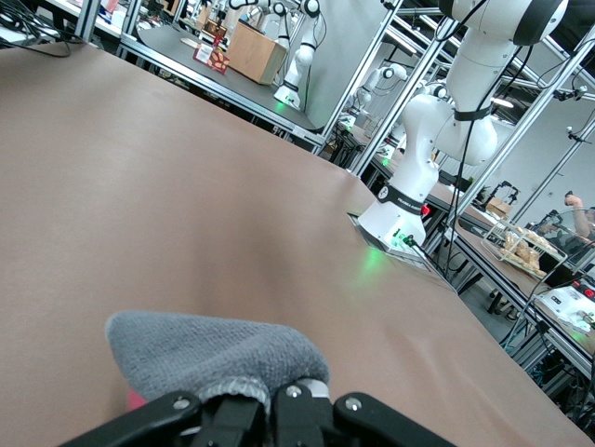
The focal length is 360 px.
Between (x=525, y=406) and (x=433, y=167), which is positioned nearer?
(x=525, y=406)

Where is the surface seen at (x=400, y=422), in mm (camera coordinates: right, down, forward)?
(28, 55, 101)

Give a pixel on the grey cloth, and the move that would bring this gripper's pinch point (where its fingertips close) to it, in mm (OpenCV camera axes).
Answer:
(209, 354), offset (-26, -12, -22)

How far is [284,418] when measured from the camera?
0.328 ft

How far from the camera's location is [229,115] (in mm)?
1464

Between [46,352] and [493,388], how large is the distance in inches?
26.40

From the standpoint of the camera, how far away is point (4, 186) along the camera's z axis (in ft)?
1.449

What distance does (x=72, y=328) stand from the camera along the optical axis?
1.080 feet

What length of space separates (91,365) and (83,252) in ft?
0.512

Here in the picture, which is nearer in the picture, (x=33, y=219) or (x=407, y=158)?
(x=33, y=219)

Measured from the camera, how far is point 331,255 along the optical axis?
77.5 centimetres

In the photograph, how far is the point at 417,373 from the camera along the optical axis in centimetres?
55.3

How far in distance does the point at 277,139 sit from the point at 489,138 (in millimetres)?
878

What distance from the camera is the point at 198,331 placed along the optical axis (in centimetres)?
15.2

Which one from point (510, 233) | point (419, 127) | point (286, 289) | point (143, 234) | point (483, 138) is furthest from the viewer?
point (510, 233)

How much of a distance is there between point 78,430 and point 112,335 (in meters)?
0.157

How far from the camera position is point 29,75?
773 millimetres

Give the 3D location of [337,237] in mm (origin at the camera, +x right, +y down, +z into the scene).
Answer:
(92, 25, 886)
